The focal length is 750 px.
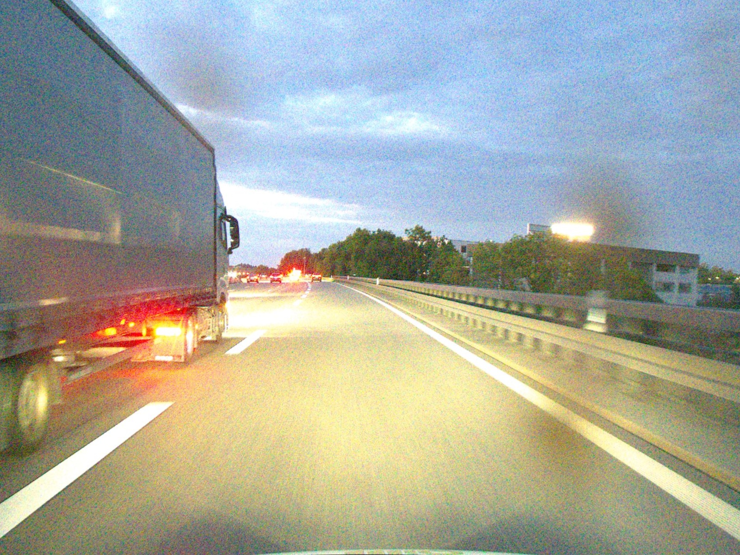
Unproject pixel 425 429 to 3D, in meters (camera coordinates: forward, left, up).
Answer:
(7.25, -0.54, -1.41)

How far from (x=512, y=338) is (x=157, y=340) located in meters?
8.10

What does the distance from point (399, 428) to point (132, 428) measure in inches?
103

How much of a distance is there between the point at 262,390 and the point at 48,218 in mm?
3908

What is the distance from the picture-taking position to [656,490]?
5254 millimetres

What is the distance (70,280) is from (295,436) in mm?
2553

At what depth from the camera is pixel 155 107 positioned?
413 inches

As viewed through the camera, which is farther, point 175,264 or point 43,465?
point 175,264

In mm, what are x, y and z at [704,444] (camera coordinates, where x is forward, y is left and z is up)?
(6267, -2790, -1329)

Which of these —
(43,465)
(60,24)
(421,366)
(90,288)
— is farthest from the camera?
(421,366)

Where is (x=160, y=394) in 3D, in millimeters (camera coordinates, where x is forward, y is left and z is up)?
(9263, 2605, -1390)

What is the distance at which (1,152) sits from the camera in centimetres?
555

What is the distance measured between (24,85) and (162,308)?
5.14 metres

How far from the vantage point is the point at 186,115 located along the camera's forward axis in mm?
12442

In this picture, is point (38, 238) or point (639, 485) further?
point (38, 238)

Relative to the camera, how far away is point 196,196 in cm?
1333

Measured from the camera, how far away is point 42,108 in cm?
641

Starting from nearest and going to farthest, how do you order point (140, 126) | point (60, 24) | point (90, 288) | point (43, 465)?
point (43, 465)
point (60, 24)
point (90, 288)
point (140, 126)

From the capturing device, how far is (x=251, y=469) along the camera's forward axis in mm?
5743

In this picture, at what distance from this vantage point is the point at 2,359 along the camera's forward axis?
22.4 ft

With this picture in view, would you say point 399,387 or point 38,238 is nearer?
point 38,238

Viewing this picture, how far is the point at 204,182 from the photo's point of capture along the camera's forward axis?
1444 cm

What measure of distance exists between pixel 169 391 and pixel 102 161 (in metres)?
2.99
